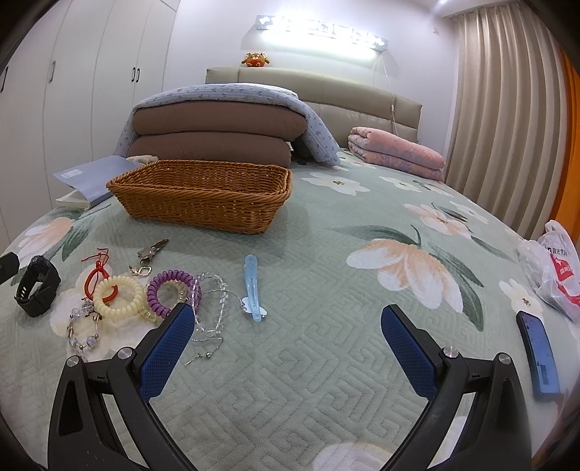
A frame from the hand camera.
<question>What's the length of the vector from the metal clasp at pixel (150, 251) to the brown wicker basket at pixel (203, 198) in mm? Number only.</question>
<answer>89</answer>
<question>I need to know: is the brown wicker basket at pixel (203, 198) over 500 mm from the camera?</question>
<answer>No</answer>
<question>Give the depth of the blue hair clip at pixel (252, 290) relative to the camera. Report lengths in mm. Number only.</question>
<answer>201</answer>
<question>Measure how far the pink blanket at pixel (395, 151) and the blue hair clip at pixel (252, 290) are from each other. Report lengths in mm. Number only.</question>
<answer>1312</answer>
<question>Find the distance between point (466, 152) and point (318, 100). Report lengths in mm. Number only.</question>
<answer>1396</answer>
